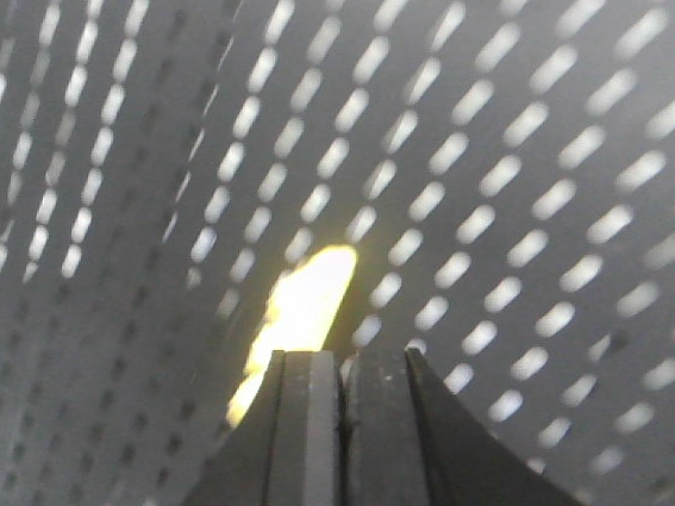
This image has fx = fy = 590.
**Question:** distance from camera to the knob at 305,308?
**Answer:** Its depth is about 18.0 centimeters.

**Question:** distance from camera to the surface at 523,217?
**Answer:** Its depth is about 17.6 centimeters.

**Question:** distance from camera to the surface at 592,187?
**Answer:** Its depth is about 17.0 centimeters.

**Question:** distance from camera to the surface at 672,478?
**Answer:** Its depth is about 18.0 centimeters.

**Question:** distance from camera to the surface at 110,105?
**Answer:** Its depth is about 21.4 centimeters.

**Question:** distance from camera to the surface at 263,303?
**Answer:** Its depth is about 21.2 centimeters.

